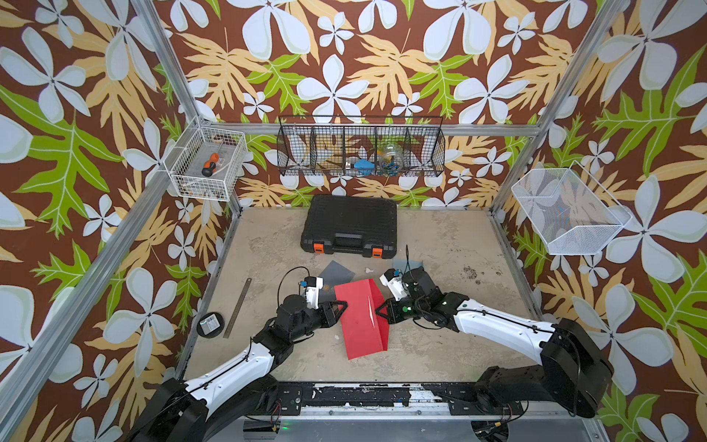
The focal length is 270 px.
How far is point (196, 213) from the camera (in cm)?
96.1
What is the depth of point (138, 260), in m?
0.684
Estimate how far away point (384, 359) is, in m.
0.833
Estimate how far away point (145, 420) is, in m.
0.422
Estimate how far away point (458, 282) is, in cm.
99.9
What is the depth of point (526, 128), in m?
0.958
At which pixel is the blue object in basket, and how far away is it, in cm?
(365, 167), 95.9 cm
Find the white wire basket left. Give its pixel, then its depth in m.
(205, 163), 0.822 m
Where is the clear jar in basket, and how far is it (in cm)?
(391, 158), 99.7 cm
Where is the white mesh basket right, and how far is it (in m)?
(572, 213), 0.825 m
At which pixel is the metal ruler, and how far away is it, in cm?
(232, 319), 91.1 cm
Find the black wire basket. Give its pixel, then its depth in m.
(328, 145), 0.983 m
